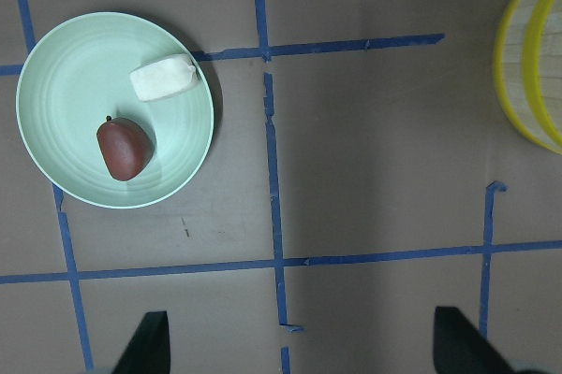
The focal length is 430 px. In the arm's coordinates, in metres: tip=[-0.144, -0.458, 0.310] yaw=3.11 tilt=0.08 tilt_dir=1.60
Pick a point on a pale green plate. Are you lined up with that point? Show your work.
Pale green plate: at (73, 80)
Where the gripper would land: (276, 163)
Gap right in the image ≈ -0.209 m
Gap up in the image ≈ 0.094 m
Image right, in the arm's axes = (cos(yaw), sin(yaw)) = (cos(3.11), sin(3.11)) = (-1.000, 0.032)
Image up, in the arm's axes = (-sin(yaw), cos(yaw)) = (-0.032, -1.000)
Move = gap right · image right + gap up · image up = -0.209 · (-1.000, 0.032) + 0.094 · (-0.032, -1.000) = (0.206, -0.101) m
Target = tip + move = (-0.144, -0.458) + (0.206, -0.101) = (0.062, -0.559) m
Distance to move = √(0.206² + (-0.101)²) = 0.229 m
Lined up (within 0.02 m)? 0.229 ≥ 0.02, so no
